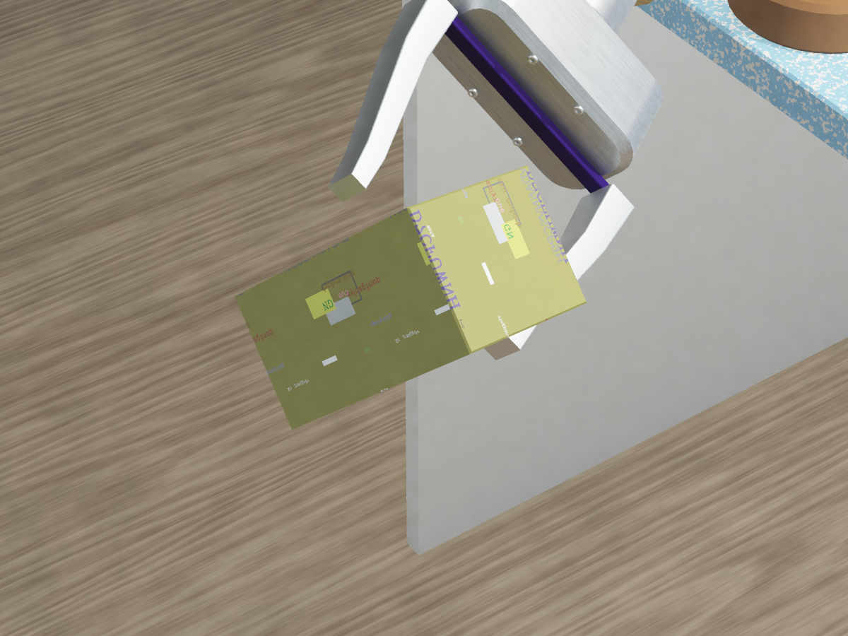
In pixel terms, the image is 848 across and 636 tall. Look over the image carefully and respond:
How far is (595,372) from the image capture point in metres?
2.016

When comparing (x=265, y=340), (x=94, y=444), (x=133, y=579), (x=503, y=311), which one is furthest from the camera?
(x=94, y=444)

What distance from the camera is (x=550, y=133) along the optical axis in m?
1.034

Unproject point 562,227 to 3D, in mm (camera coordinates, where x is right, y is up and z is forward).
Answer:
(121, 80, 1863)

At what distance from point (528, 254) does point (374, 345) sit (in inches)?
3.01

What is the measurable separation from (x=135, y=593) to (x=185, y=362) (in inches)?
12.51

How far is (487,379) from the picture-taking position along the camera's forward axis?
192.4 cm

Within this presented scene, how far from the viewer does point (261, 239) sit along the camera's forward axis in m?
2.373

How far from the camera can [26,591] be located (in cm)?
198.4

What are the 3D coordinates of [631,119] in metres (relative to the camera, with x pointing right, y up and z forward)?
(0.101, 0.097, 1.036)

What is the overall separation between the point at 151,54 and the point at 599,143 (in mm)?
1684

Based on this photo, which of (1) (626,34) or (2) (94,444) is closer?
(1) (626,34)

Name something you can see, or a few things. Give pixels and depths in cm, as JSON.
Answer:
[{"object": "box", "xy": [410, 295], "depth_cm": 88.5}]

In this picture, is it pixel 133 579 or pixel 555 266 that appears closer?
pixel 555 266

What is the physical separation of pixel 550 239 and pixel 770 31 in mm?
425

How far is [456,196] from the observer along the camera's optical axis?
0.892 m

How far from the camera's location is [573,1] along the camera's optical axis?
40.70 inches

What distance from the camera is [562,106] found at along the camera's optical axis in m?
1.026
